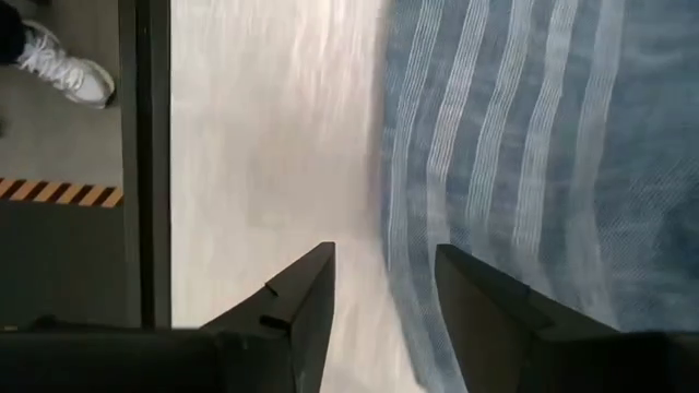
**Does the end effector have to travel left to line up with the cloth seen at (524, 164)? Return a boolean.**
False

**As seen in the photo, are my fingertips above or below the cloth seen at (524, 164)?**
The fingertips appear below the cloth seen at (524, 164) in the photo.

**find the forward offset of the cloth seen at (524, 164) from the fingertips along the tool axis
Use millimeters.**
It's 36 mm.

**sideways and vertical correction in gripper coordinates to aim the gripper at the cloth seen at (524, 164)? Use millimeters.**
You'd move 57 mm right and 20 mm up.

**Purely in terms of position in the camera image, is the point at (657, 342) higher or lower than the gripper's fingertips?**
In the camera image, the point at (657, 342) appears lower than the gripper's fingertips.

